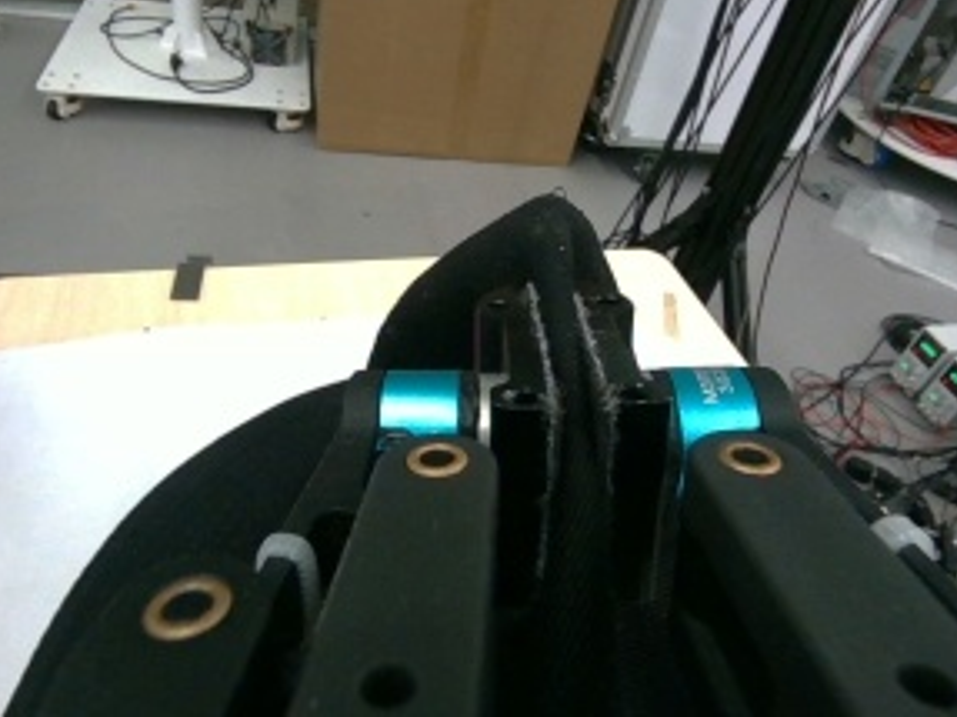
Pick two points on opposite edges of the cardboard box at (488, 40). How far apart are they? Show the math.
True size ≈ 74.1 cm
Edge pixels: (318, 40), (605, 40)
Size in pixels = 605 - 318 = 287 px
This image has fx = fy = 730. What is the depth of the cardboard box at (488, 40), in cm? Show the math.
Distance from the camera = focal length · true size / size in pixels = 730 · 74.1 / 287 = 188.5 cm
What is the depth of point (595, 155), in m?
2.224
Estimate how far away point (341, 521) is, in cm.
7.1
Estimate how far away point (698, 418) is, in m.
0.080
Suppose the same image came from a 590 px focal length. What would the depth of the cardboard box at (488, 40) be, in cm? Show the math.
Distance from the camera = focal length · true size / size in pixels = 590 · 74.1 / 287 = 152.3 cm
